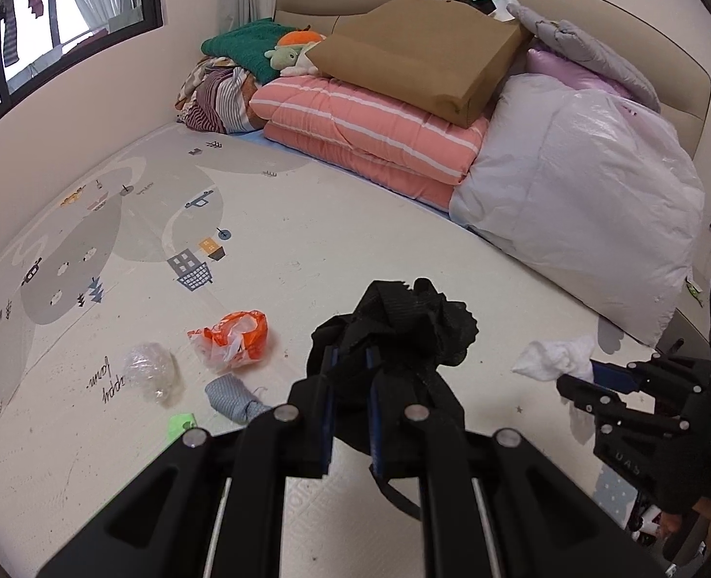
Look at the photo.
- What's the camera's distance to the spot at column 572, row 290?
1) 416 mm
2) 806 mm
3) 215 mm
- 1
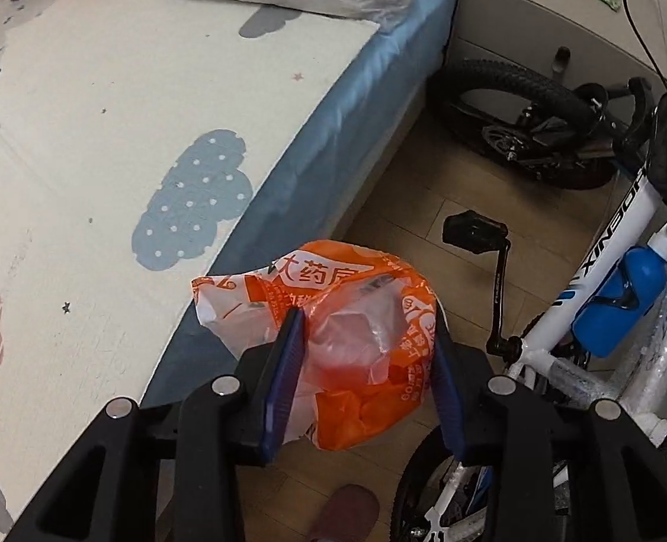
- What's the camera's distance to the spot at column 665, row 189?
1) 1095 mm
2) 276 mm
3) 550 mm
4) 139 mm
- 2
